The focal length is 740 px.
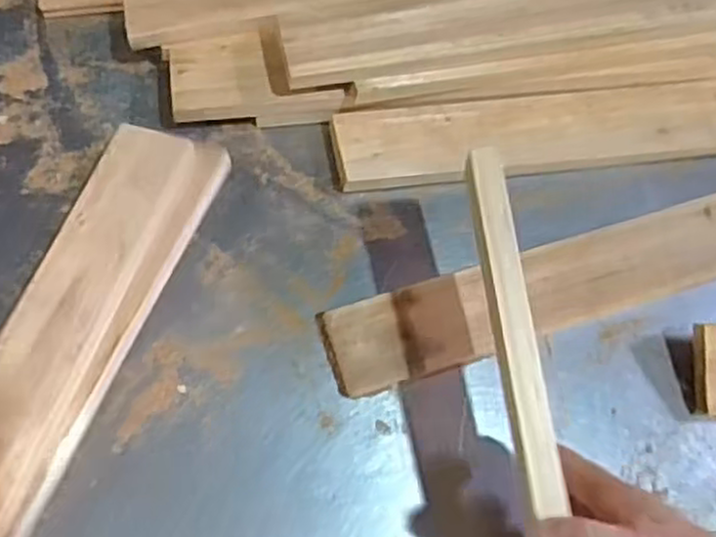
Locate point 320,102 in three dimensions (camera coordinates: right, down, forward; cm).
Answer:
(-3.4, -14.8, 64.8)

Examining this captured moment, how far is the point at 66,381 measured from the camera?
0.506 meters

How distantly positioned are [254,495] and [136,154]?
0.934ft

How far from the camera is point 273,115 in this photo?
0.647 metres

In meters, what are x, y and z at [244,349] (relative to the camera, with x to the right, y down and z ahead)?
(-0.092, 0.064, 0.585)

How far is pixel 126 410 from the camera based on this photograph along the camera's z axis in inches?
21.56

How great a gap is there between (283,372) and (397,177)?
194 mm

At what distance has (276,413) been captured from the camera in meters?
0.573

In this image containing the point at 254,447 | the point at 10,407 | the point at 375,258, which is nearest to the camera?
the point at 10,407

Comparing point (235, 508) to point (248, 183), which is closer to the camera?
point (235, 508)

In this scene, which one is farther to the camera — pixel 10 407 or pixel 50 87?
pixel 50 87

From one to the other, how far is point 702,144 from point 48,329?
0.577m

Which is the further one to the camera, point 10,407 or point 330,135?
point 330,135

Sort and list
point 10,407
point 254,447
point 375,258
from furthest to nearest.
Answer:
point 375,258, point 254,447, point 10,407

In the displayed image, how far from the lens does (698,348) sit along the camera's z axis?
2.061 feet

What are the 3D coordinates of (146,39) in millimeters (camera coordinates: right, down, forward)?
(-187, -202, 621)

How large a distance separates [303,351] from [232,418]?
0.077 meters

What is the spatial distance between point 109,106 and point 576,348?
45.1 centimetres

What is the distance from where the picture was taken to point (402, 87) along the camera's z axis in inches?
24.89

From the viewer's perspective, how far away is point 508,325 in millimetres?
485

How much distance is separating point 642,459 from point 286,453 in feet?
0.904

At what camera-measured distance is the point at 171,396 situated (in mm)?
560

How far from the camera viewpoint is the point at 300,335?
599 millimetres
